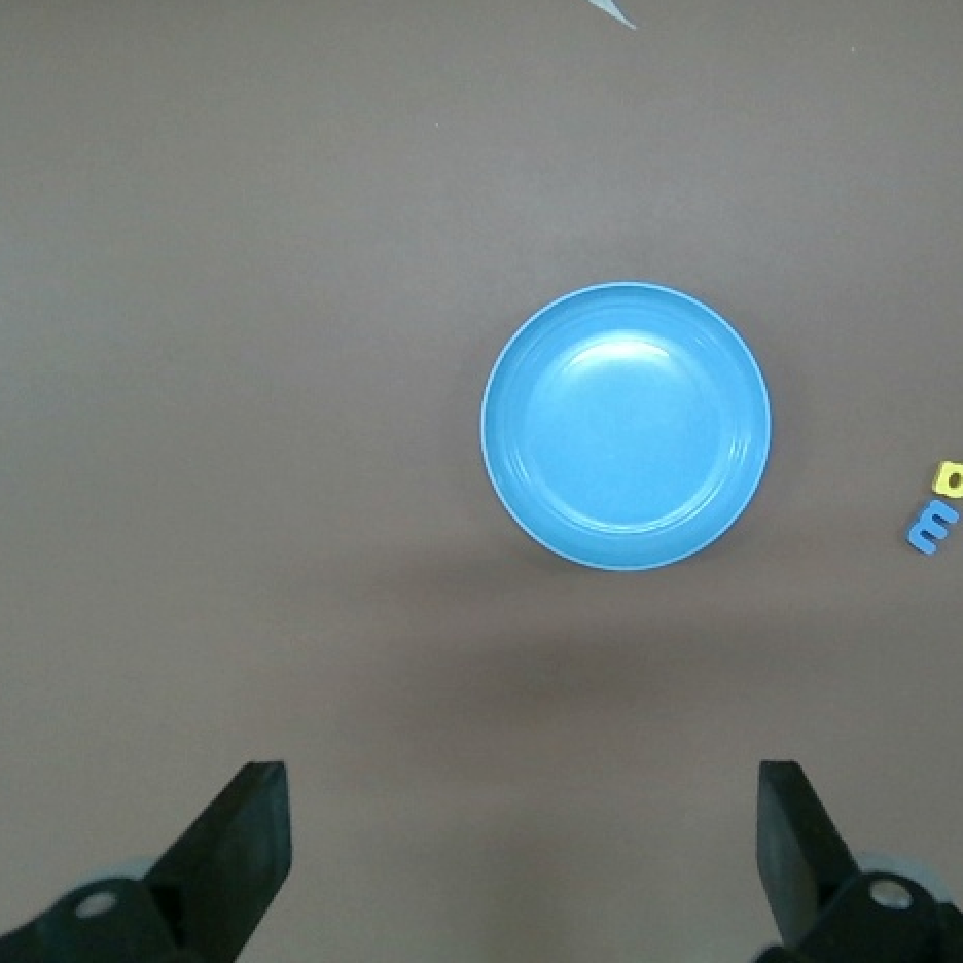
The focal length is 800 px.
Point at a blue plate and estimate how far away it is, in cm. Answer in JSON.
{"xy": [626, 408], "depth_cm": 56.0}
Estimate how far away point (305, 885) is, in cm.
62.4
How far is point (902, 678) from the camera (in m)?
0.590
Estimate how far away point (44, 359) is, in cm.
57.0
